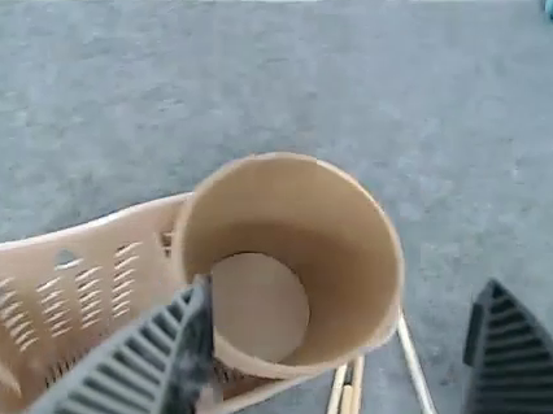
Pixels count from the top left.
Question: How far back from the lens is the surface at [522, 60]?
Answer: 0.492 metres.

Question: How far back from the lens is the surface at [292, 12]?
Answer: 0.455 metres.

Question: How far back from the lens is the surface at [140, 175]?
Answer: 0.374 metres.

Question: How far back from the lens is the surface at [36, 85]?
Answer: 0.383 metres.

Question: How far back from the lens is the surface at [434, 143]?
Answer: 0.436 metres.

Question: How far back from the lens is the surface at [510, 53]?
Answer: 0.492 metres.

